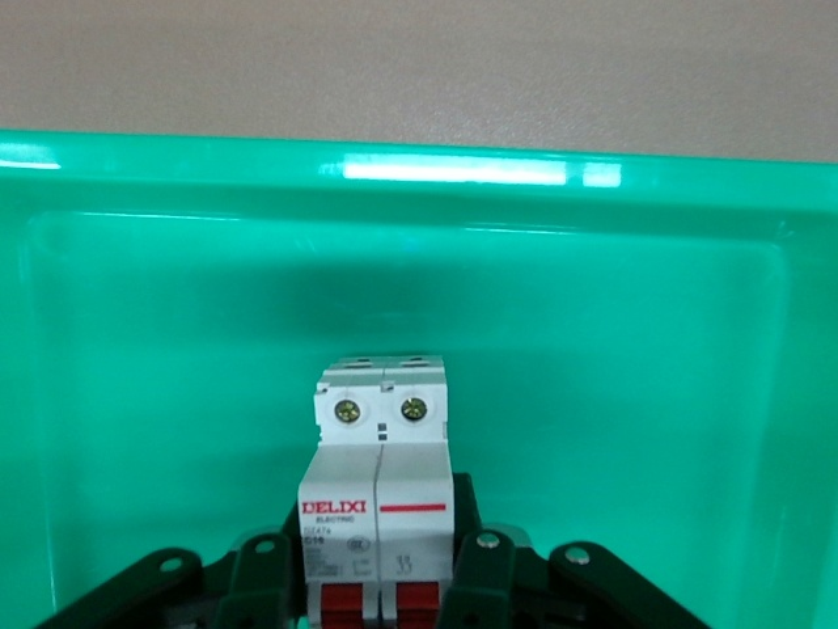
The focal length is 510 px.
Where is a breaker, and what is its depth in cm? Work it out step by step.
Pixel: (376, 488)
Edge pixels: (299, 492), (452, 492)
Size in the image = 452 - 299 = 153 px
True size ≈ 3.6 cm
Distance = focal length · true size / size in the image = 510 · 3.6 / 153 = 12.0 cm
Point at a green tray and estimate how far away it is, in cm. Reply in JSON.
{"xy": [630, 313], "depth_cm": 19.0}
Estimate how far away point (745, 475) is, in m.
0.198
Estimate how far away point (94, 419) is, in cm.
19.8
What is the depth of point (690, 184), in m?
0.157
